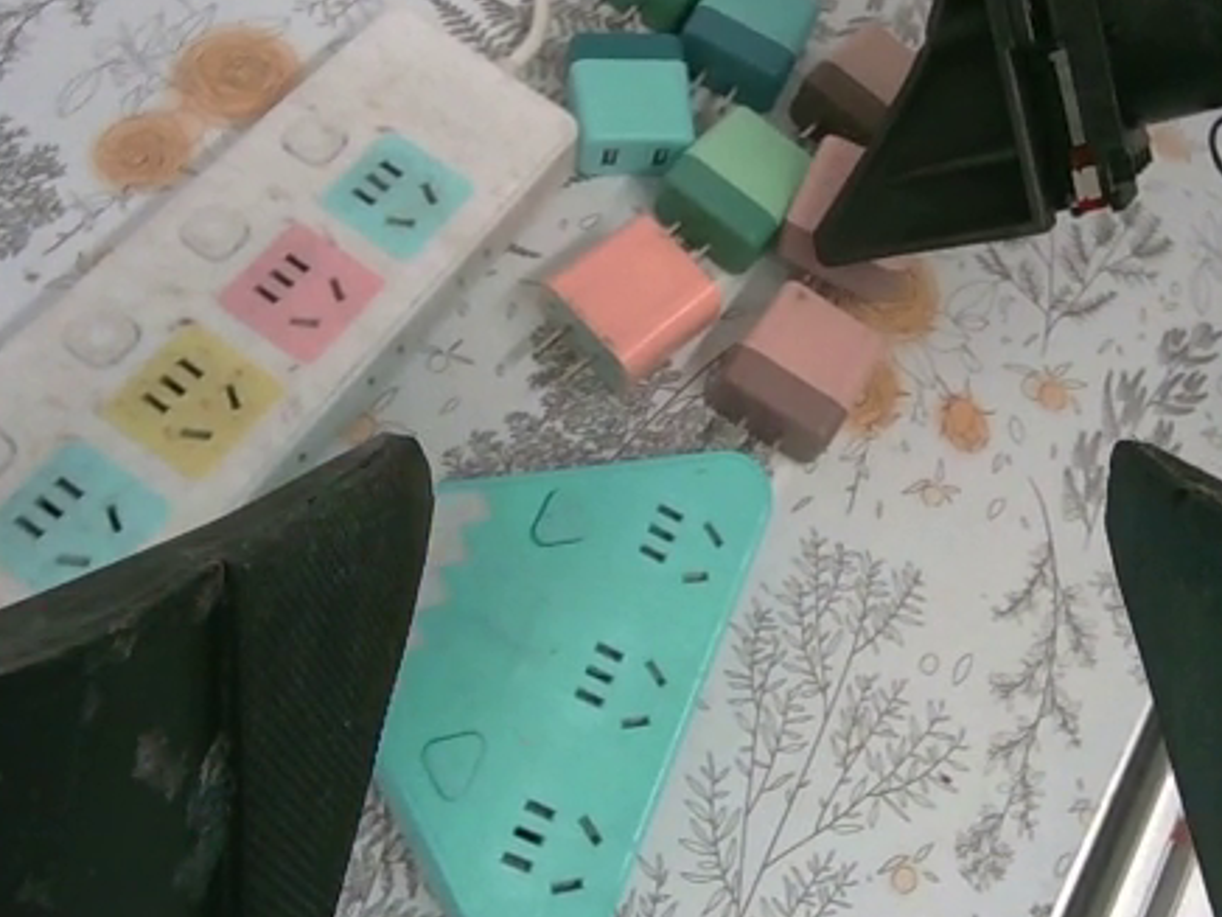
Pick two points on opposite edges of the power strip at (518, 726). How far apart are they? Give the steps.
Physical size ≈ 11.7 cm
Endpoints: (448, 911), (619, 463)
Size in pixels = √((619 - 448)² + (911 - 463)²) = 480 px
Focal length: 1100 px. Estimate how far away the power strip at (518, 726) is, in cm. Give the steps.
Depth = focal length · physical size / size in pixels = 1100 · 11.7 / 480 = 26.8 cm
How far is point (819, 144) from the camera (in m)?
0.417
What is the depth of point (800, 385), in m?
0.347
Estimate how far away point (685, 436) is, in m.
0.359
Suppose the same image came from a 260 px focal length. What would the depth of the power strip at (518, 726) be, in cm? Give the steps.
Depth = focal length · physical size / size in pixels = 260 · 11.7 / 480 = 6.3 cm
